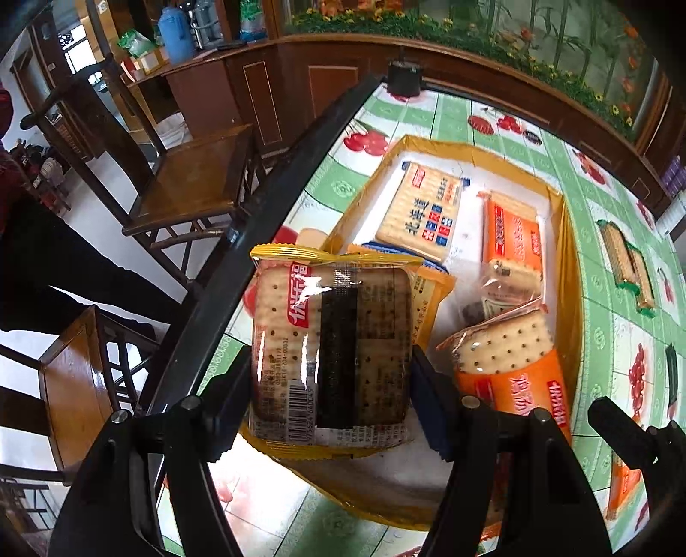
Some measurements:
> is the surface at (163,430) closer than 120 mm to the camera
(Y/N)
Y
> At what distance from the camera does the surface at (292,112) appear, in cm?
I'd estimate 114.8 cm.
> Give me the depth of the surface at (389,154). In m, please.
About 0.219 m.
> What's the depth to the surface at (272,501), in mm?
It's roughly 128 mm from the lens.
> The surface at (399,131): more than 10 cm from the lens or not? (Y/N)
Y
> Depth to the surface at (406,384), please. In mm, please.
99 mm.
